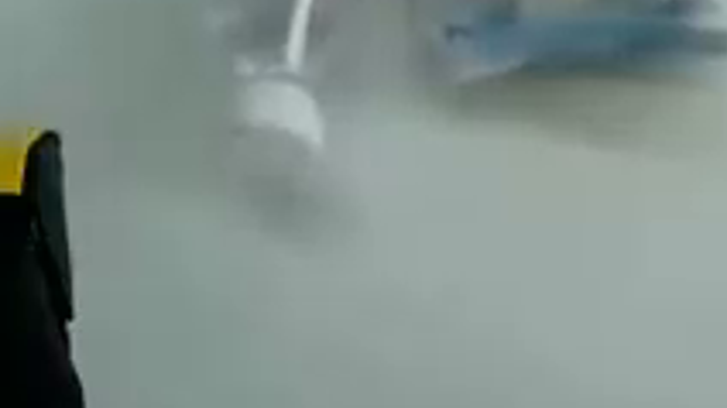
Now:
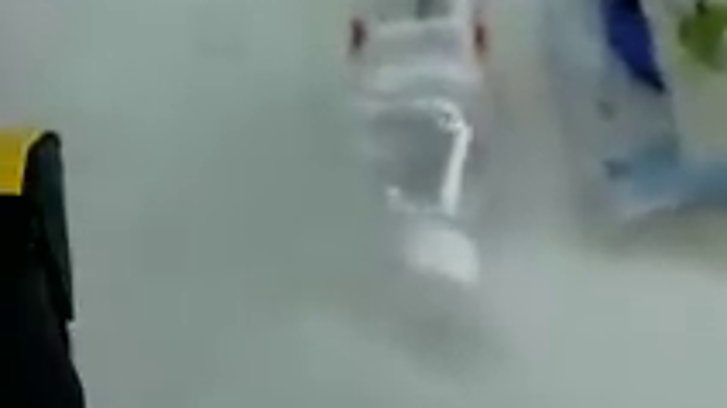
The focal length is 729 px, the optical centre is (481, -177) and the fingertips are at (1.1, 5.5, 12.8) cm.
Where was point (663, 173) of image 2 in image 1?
[503, 33]
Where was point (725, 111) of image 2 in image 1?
out of view
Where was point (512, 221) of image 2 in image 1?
[357, 85]
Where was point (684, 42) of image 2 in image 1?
out of view
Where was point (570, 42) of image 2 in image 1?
out of view
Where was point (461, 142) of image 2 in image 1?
[304, 1]
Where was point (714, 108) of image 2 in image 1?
out of view
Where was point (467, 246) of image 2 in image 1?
[310, 104]
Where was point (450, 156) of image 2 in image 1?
[294, 15]
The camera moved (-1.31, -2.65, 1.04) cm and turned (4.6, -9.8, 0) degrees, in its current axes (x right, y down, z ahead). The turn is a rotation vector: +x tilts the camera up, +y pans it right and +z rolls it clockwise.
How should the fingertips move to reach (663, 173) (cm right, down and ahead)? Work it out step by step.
Same point in image 1: (503, 33)
Lens distortion: too large to triangulate
Depth ≈ 21.3 cm
Right of the camera ≈ 5.9 cm
Down from the camera ≈ 11.4 cm
From the fingertips = (right, down, depth) − fingertips = (5.9, 11.4, 21.3) − (1.1, 5.5, 12.8) = (4.8, 5.9, 8.5) cm
Between the fingers? no
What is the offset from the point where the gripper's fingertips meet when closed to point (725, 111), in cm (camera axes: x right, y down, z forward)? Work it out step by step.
Same point in image 1: out of view, so can't triangulate
Depth ≈ 19.2 cm
Right of the camera ≈ 7.1 cm
Down from the camera ≈ 8.4 cm
From the fingertips = (right, down, depth) − fingertips = (7.1, 8.4, 19.2) − (1.1, 5.5, 12.8) = (6.0, 2.9, 6.4) cm
Between the fingers? no
